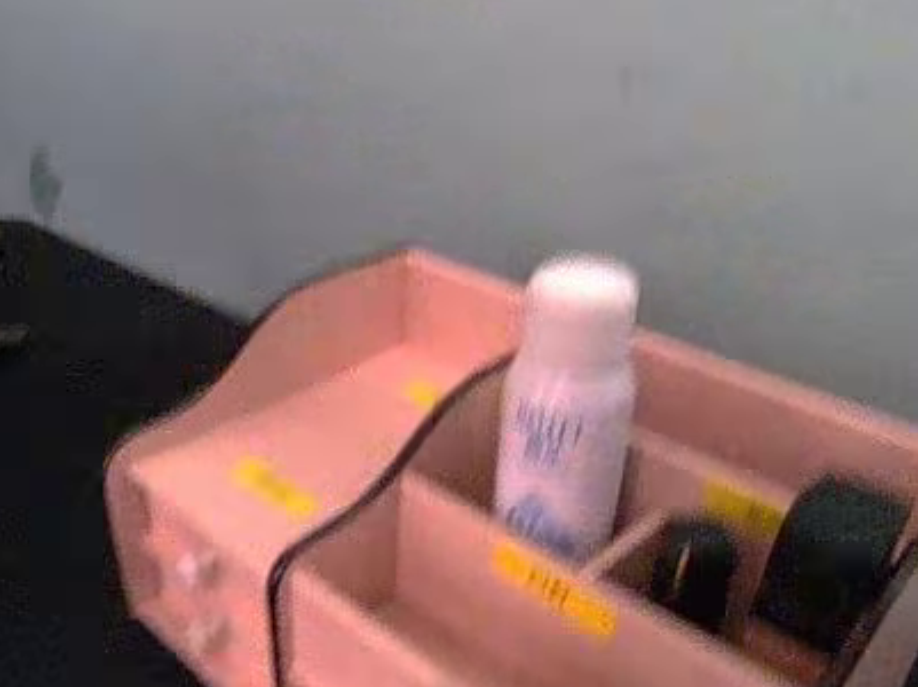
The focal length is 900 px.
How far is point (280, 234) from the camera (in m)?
0.656
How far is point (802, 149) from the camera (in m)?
0.383
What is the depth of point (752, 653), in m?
0.279
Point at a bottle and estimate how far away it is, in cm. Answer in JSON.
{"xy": [571, 376], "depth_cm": 29.1}
